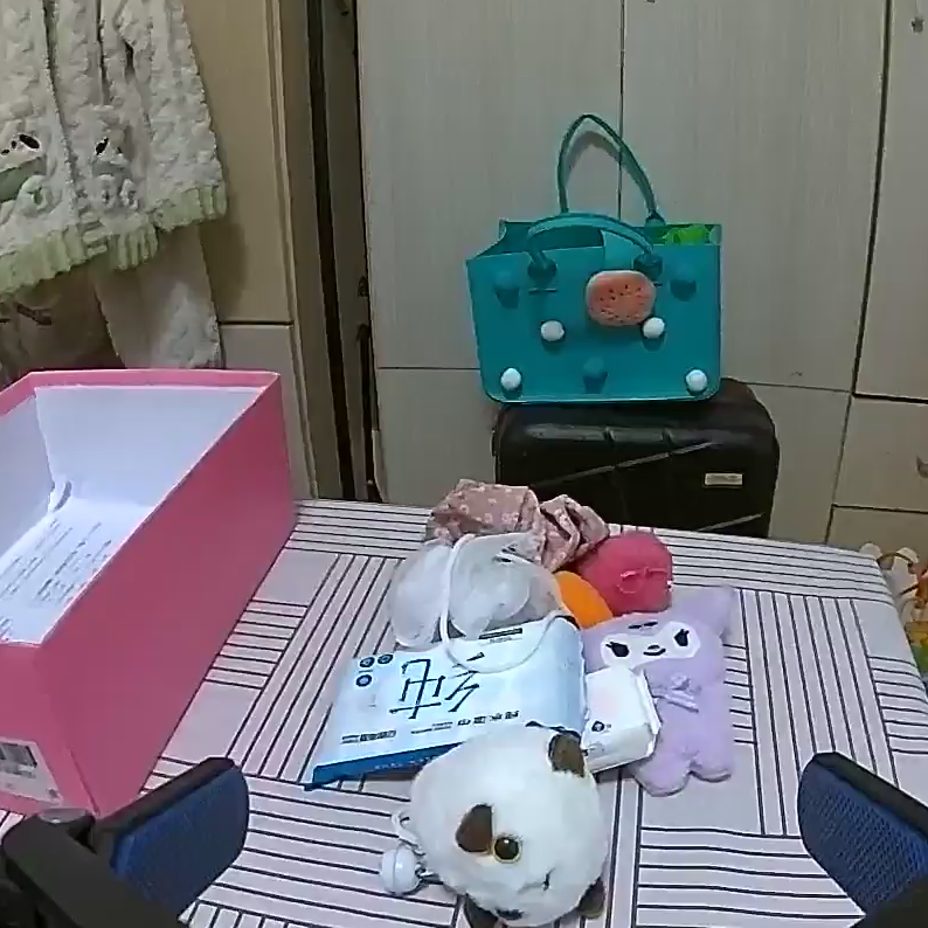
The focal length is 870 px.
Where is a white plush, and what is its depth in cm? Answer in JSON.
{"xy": [525, 836], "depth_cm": 28.1}
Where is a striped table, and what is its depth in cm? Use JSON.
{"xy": [769, 883], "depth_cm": 33.3}
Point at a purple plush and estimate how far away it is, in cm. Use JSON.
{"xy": [671, 681], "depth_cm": 39.4}
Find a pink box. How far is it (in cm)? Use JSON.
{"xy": [94, 681], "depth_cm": 32.6}
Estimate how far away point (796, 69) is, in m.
0.94
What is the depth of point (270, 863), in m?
0.34
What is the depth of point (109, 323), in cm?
121.1
